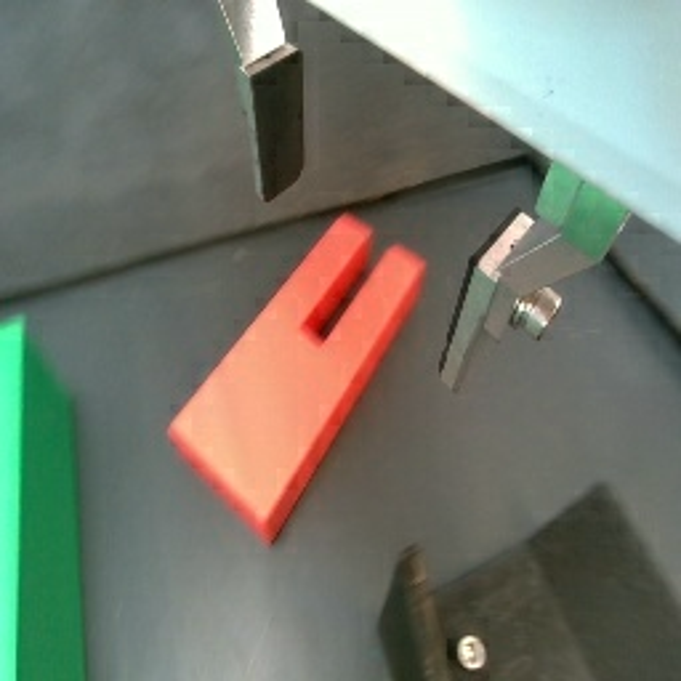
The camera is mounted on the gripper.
Please compare the surface at (x=429, y=634) and the surface at (x=594, y=49) and say which is nearer to the camera.

The surface at (x=594, y=49)

What is the depth value of the surface at (x=650, y=650)? A rough figure will do.

16 centimetres

distance camera the surface at (x=344, y=551)
A rough figure will do.

20 centimetres

Tell which is farther away: the surface at (x=283, y=309) or the surface at (x=176, y=575).

The surface at (x=283, y=309)

Is the separation between the surface at (x=413, y=575) and the camera under 24 centimetres? (Y/N)

Y

